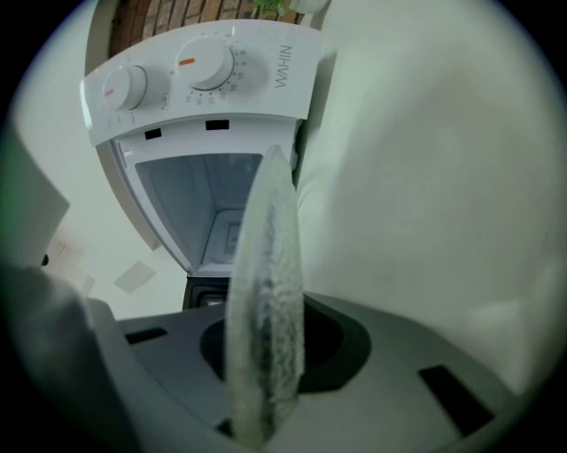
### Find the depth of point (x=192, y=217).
29.9 cm.

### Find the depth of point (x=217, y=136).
12.0 cm.

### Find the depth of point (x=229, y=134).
12.2 cm.

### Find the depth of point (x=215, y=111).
8.4 cm.

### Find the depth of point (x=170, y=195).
20.3 cm.

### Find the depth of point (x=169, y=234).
20.5 cm.

